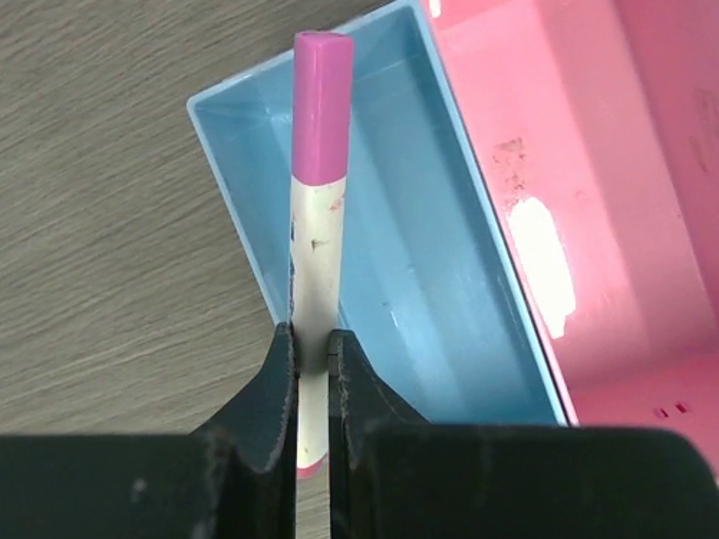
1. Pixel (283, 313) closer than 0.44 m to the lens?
yes
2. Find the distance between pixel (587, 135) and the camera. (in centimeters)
The camera is 22.0 cm from pixel (587, 135).
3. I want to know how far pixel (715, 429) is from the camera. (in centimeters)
18.6 cm.
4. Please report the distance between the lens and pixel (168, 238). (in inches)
9.8 in, roughly.
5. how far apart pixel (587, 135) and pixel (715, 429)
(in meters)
approx 0.112 m
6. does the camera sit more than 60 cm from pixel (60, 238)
no
